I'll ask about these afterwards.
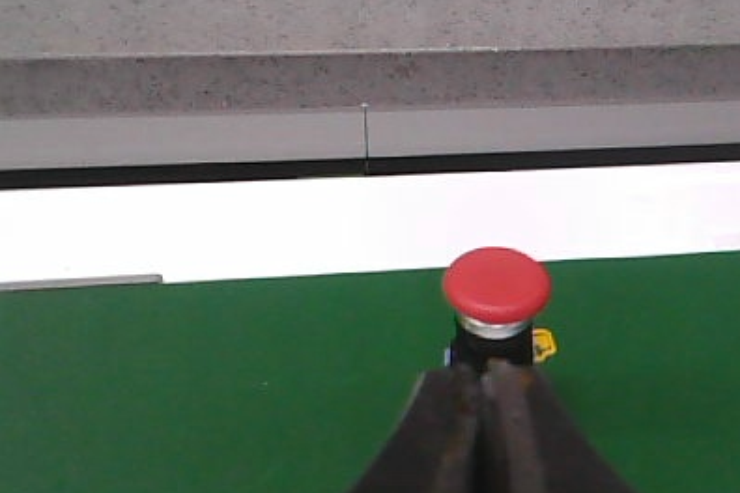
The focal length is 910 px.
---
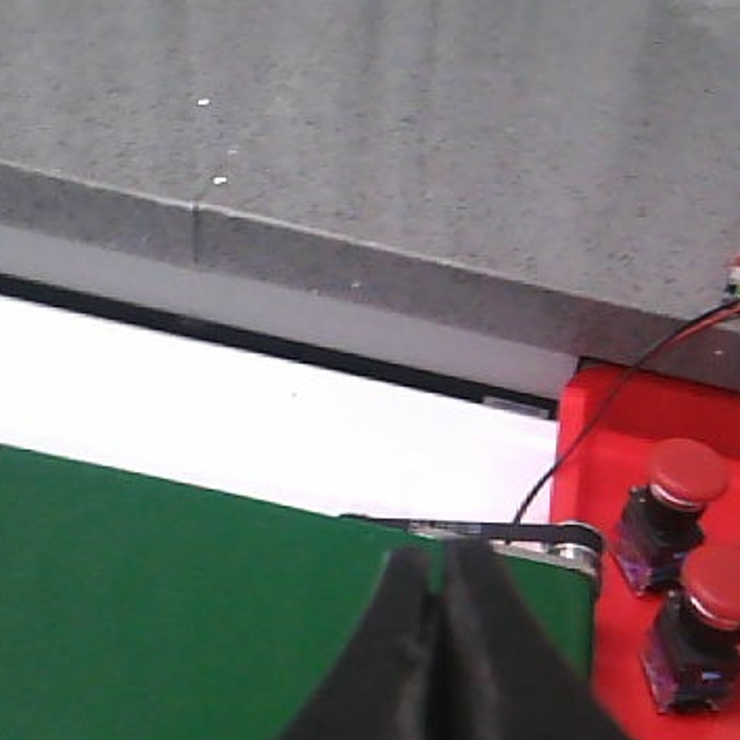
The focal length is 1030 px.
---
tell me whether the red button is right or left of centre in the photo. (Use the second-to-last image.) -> right
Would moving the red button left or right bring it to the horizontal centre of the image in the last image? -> left
